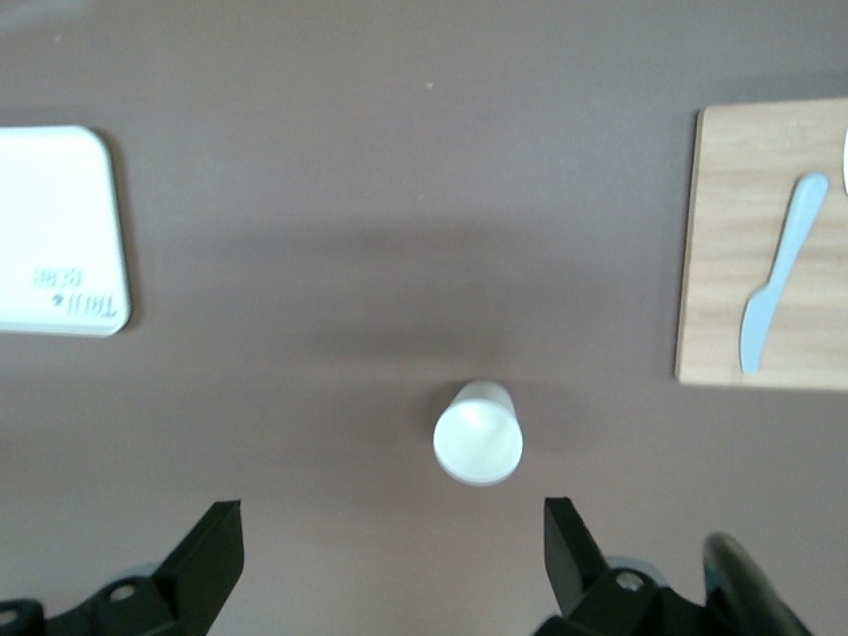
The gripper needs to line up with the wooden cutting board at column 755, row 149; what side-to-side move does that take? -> Roughly 11.1 in right.
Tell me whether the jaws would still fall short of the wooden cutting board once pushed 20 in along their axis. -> No.
